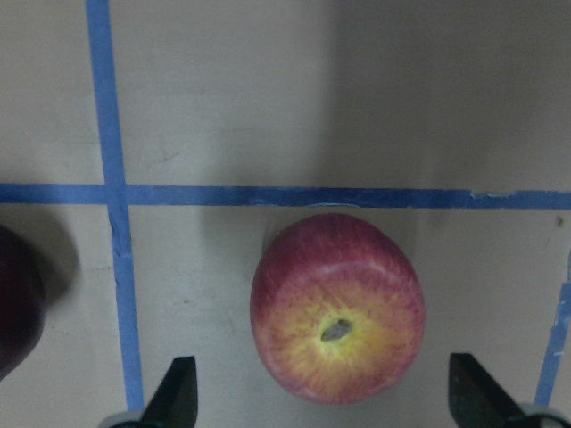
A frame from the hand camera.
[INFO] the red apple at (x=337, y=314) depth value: 15.6 cm
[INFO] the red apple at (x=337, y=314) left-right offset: right 0.6 cm
